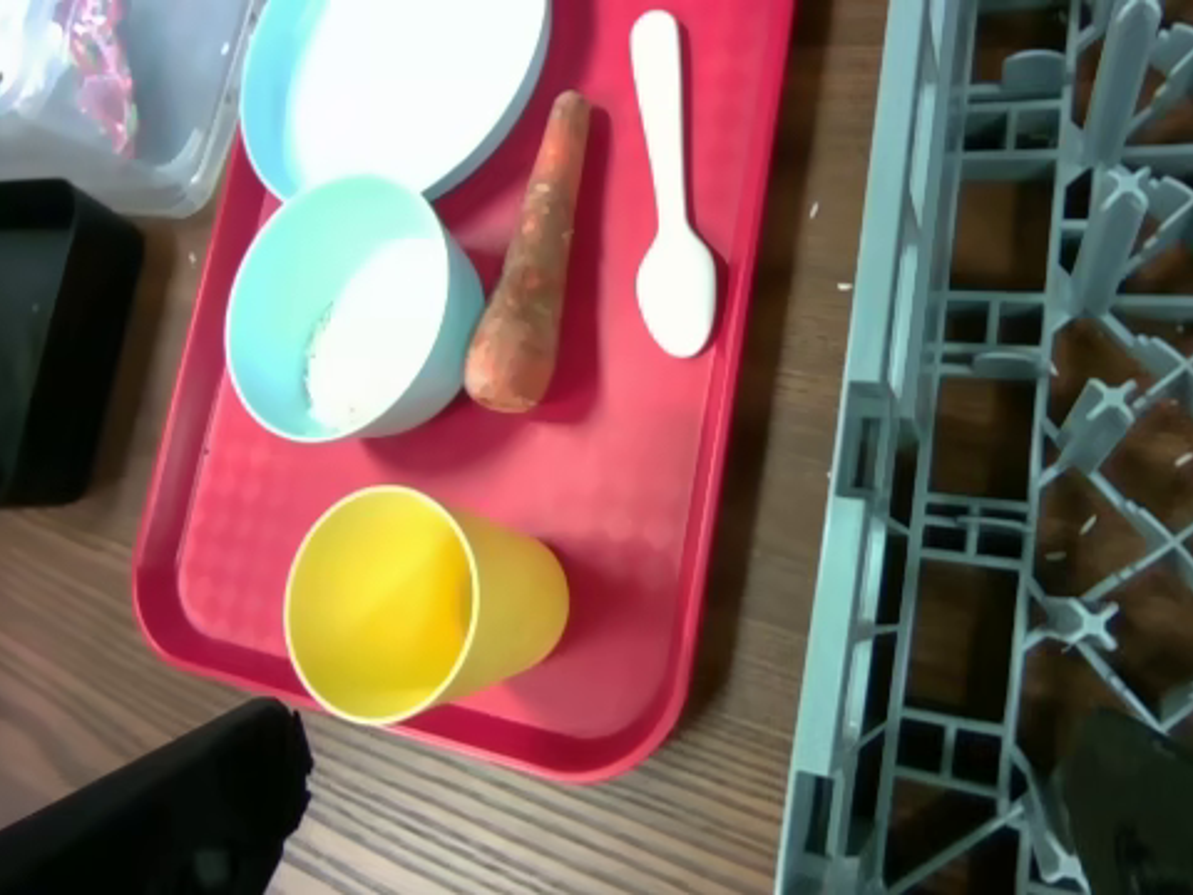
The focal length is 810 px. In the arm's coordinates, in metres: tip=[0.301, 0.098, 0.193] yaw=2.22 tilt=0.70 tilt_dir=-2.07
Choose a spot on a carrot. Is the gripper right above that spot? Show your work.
Carrot: pixel (520, 326)
Where the gripper would land: (823, 675)
Gap right in the image ≈ -0.127 m
Gap up in the image ≈ 0.123 m
Image right, in the arm's axes = (cos(yaw), sin(yaw)) = (cos(2.22), sin(2.22)) = (-0.605, 0.797)
Image up, in the arm's axes = (-sin(yaw), cos(yaw)) = (-0.797, -0.605)
Move = gap right × image right + gap up × image up = -0.127 × (-0.605, 0.797) + 0.123 × (-0.797, -0.605) = (-0.021, -0.176) m
Goal = tip + move = (0.301, 0.098) + (-0.021, -0.176) = (0.280, -0.078) m
Distance to move = √((-0.021)² + (-0.176)²) = 0.177 m
Lined up (within 0.02 m)? 0.177 ≥ 0.02, so no
